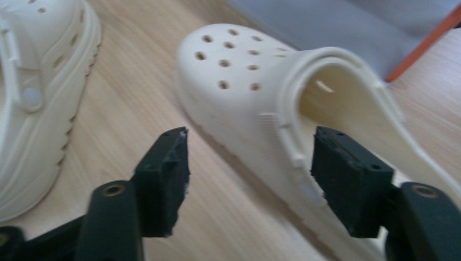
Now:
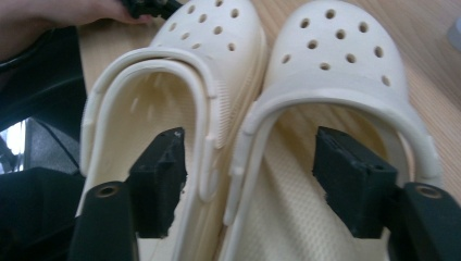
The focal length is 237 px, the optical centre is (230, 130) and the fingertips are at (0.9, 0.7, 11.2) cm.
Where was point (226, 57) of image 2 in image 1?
[35, 17]
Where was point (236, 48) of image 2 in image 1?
[47, 11]
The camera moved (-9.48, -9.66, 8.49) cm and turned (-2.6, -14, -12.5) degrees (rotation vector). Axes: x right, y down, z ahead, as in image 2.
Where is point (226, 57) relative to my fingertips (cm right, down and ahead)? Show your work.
In image 1: (35, 17)
Lens distortion: small
With the camera's turn undone = (35, 17) rotated by (2.6, 14, 12.5) degrees = (139, -9)
Parallax in x = 139 − 226 = -87 px
Pixels from centre = 139 − 230 = -91 px
Depth = (focal length × move right − pixels from centre × move ahead) ÷ parallax = (237 × (-9.48) − (-91) × 8.49) ÷ (-87) = (-2246.76 − (-772.59)) ÷ (-87) = -1474.17 ÷ (-87) = 16.9 cm
Right of the camera = (x − centre x) × depth ÷ focal length = (226 − 230) × 16.9 ÷ 237 = -0.3 cm
Down from the camera = (y − centre y) × depth ÷ focal length = (57 − 130) × 16.9 ÷ 237 = -5.2 cm
Offset = (right, down, depth) − fingertips = (-0.3, -5.2, 16.9) − (0.9, 0.7, 11.2) = (-1.2, -5.9, 5.7) cm
Between the fingers? no
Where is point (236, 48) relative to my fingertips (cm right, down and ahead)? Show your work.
In image 1: (47, 11)
Lens distortion: small
With the camera's turn undone = (47, 11) rotated by (2.6, 14, 12.5) degrees = (149, -14)
Parallax in x = 149 − 236 = -87 px
Pixels from centre = 149 − 230 = -81 px
Depth = (focal length × move right − pixels from centre × move ahead) ÷ parallax = (237 × (-9.48) − (-81) × 8.49) ÷ (-87) = (-2246.76 − (-687.69)) ÷ (-87) = -1559.07 ÷ (-87) = 17.9 cm
Right of the camera = (x − centre x) × depth ÷ focal length = (236 − 230) × 17.9 ÷ 237 = 0.5 cm
Down from the camera = (y − centre y) × depth ÷ focal length = (48 − 130) × 17.9 ÷ 237 = -6.2 cm
Offset = (right, down, depth) − fingertips = (0.5, -6.2, 17.9) − (0.9, 0.7, 11.2) = (-0.4, -6.9, 6.7) cm
Between the fingers? no
